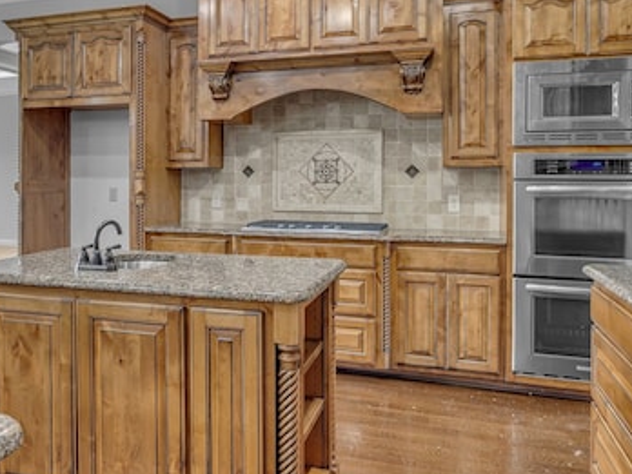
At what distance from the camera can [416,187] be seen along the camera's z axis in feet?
14.0

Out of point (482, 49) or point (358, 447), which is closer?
point (358, 447)

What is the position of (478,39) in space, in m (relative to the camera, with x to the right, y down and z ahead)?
(0.98, -1.21, 3.79)

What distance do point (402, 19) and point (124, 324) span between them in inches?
97.9

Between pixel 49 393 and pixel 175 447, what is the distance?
1.62 ft

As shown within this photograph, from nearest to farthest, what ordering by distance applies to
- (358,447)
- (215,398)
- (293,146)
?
(215,398) → (358,447) → (293,146)

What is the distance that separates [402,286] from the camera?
3.84 m

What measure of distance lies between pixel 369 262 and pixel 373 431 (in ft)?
3.39

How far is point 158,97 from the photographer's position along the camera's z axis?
425 centimetres

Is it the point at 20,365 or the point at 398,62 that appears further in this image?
the point at 398,62

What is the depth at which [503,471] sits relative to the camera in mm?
2813

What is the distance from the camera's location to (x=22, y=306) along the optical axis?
2.07 m

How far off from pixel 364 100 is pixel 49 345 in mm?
2897

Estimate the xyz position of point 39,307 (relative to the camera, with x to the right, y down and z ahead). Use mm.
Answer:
(-962, 248, 2054)

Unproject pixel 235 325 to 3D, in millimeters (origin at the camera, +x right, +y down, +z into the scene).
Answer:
(-253, 271, 1901)

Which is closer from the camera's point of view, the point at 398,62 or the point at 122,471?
the point at 122,471

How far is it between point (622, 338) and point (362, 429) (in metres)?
1.45

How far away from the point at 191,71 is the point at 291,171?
40.6 inches

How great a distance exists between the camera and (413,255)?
3.81 m

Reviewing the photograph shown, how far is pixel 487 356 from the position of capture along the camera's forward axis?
3784mm

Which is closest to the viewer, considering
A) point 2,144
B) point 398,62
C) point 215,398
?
point 215,398

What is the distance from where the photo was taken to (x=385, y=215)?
434cm

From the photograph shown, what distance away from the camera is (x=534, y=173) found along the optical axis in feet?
11.8
